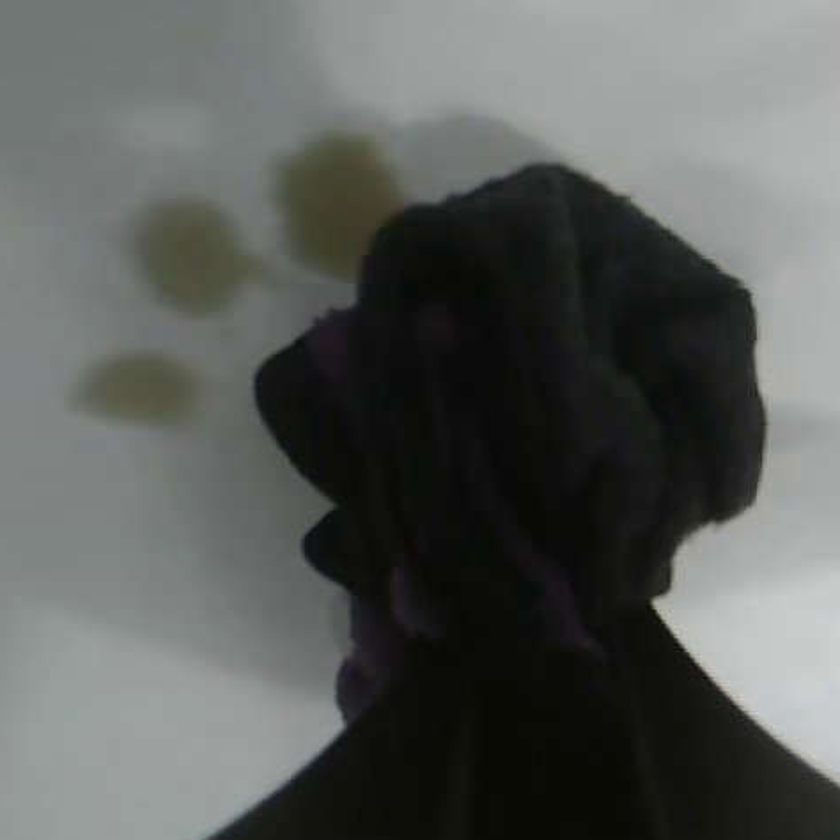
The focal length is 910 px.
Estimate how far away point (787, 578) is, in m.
0.14
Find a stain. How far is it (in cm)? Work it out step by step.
Location: (337, 186)
Edges: (296, 256), (372, 140)
Apparent span = √((372 - 296)² + (256 - 140)²) = 139 px
Real span ≈ 2.0 cm
Distance = focal length · real span / apparent span = 910 · 2.0 / 139 = 13.1 cm
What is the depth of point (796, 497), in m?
0.14
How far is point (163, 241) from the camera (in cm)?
13.1
